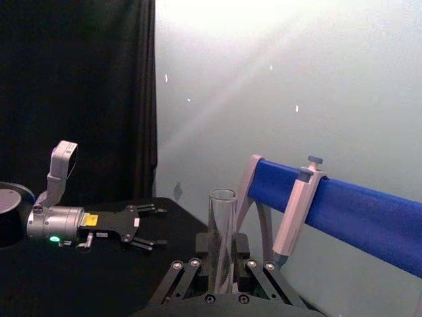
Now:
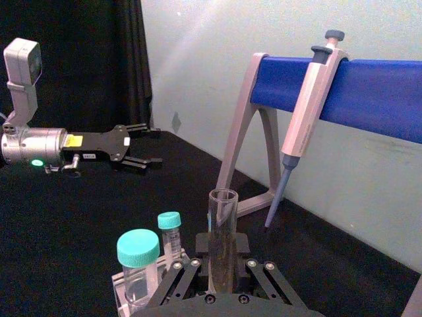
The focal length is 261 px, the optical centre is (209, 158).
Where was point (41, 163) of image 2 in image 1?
[58, 239]
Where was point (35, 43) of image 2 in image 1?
[75, 145]
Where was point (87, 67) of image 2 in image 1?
[101, 135]
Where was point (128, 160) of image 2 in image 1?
[137, 241]
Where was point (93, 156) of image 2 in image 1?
[106, 235]
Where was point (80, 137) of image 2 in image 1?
[96, 216]
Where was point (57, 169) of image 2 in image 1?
[69, 243]
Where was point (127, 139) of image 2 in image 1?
[137, 219]
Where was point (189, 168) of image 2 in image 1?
[188, 242]
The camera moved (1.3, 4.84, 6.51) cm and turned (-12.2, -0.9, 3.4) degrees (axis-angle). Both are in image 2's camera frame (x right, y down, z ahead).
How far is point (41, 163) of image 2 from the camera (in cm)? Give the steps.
In image 1: (58, 239)
Lens distortion: small
With the camera's turn undone = (58, 239) rotated by (12.2, 0.9, -3.4) degrees = (73, 189)
Shift in x = 73 - 41 = 32 px
Pixels from centre = 73 - 209 = -136 px
Depth = (focal length * move right - pixels from centre * move ahead) / shift = (261 * 1.3 - (-136) * 6.51) / 32 = (339.3 - (-885.36)) / 32 = 1224.66 / 32 = 38.3 cm
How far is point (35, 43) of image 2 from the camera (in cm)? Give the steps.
In image 1: (75, 145)
Lens distortion: small
With the camera's turn undone = (75, 145) rotated by (12.2, 0.9, -3.4) degrees = (74, 96)
Shift in y = 96 - 43 = 53 px
Pixels from centre = 96 - 158 = -62 px
Depth = (focal length * move down - pixels from centre * move ahead) / shift = (261 * 4.84 - (-62) * 6.51) / 53 = (1263.24 - (-403.62)) / 53 = 1666.86 / 53 = 31.5 cm
